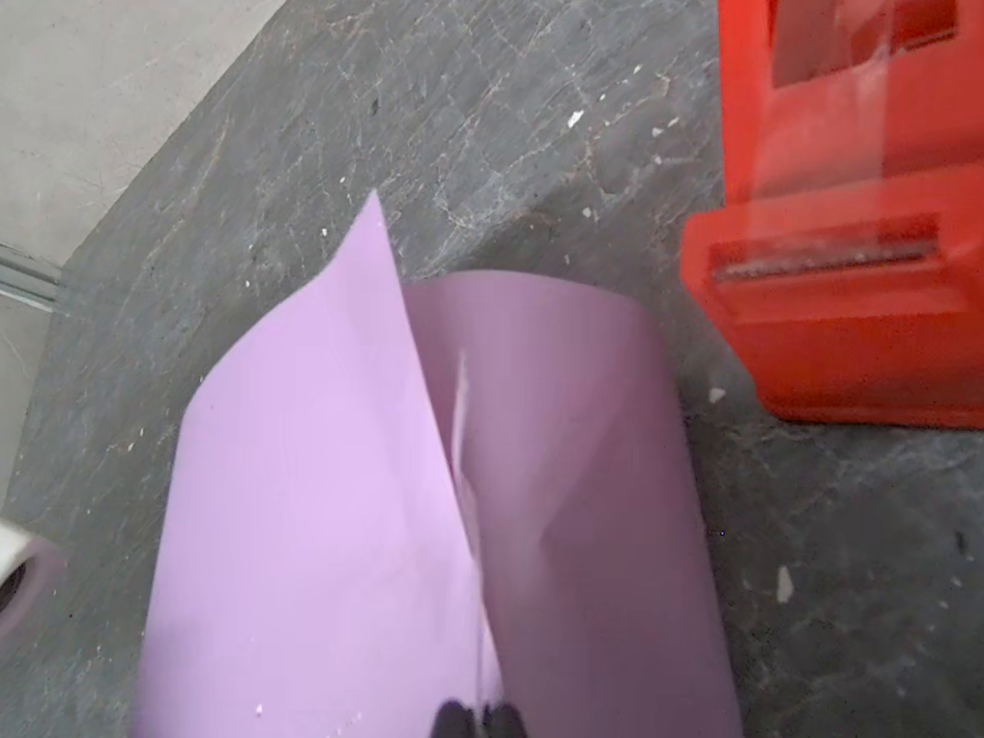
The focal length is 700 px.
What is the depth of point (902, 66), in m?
0.12
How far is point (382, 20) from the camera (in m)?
0.38
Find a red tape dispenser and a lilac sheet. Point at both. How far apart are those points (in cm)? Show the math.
Red tape dispenser: pixel (896, 270), depth ≈ 9.6 cm
Lilac sheet: pixel (434, 437), depth ≈ 11.5 cm
Offset in the image plane ≈ 6.9 cm
Depth offset = 11.5 - 9.6 = 1.9 cm
Distance = sqrt(offset in the image plane^2 + depth offset^2) = sqrt(6.9^2 + 1.9^2) = 7.2 cm
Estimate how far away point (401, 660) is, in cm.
11.4
